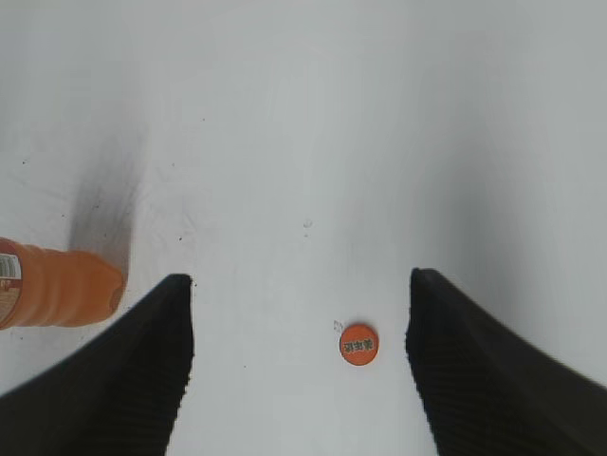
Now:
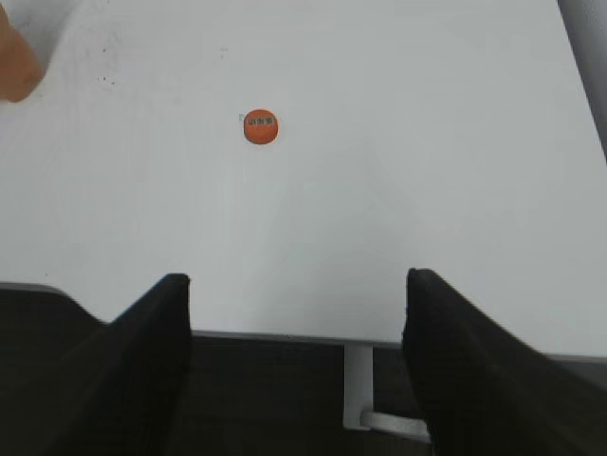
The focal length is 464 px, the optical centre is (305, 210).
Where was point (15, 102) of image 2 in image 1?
[105, 319]
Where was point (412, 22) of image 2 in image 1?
[545, 154]
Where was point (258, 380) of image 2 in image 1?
hidden
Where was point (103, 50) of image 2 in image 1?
[179, 239]
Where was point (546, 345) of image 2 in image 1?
out of view
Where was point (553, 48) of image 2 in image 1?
out of view
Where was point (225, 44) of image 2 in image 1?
[306, 215]
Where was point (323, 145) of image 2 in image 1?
hidden
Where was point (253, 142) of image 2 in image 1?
[352, 363]
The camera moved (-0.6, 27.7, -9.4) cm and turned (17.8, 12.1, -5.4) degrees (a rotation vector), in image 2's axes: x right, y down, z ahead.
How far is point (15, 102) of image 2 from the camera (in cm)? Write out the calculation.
Match in image 1: (105, 319)
Lens distortion: small
With the camera's turn undone = (105, 319) rotated by (-17.8, -12.1, 5.4) degrees = (-87, 487)
Shift in y = 487 − 102 = 385 px
Pixels from centre = 487 − 210 = 277 px
Depth = (focal length × move down − pixels from centre × move ahead) / shift = (464 × 27.7 − 277 × (-9.4)) / 385 = (12852.8 − (-2603.8)) / 385 = 15456.6 / 385 = 40.1 cm
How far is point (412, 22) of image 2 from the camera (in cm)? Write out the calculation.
Match in image 1: (545, 154)
Lens distortion: small
With the camera's turn undone = (545, 154) rotated by (-17.8, -12.1, 5.4) degrees = (431, 316)
Shift in y = 316 − 22 = 294 px
Pixels from centre = 316 − 210 = 106 px
Depth = (focal length × move down − pixels from centre × move ahead) / shift = (464 × 27.7 − 106 × (-9.4)) / 294 = (12852.8 − (-996.4)) / 294 = 13849.2 / 294 = 47.1 cm
